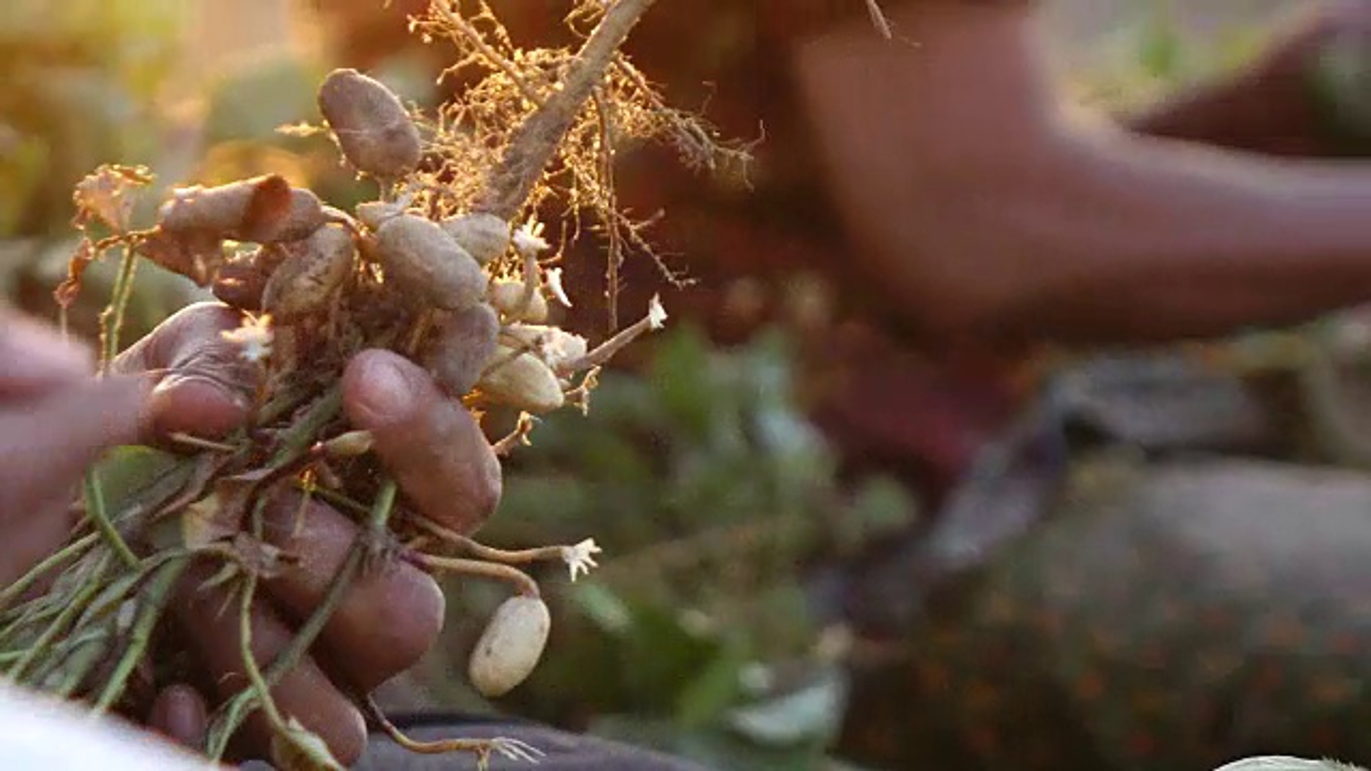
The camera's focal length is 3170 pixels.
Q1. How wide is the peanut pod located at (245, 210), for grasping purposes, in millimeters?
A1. 13

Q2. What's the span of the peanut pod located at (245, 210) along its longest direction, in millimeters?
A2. 35

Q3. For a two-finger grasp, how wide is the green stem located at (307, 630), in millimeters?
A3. 4

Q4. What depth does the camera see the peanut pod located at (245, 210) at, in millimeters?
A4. 683

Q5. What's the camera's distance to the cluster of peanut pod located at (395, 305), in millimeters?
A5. 707

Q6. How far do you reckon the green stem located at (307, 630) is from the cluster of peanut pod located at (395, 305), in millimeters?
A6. 75

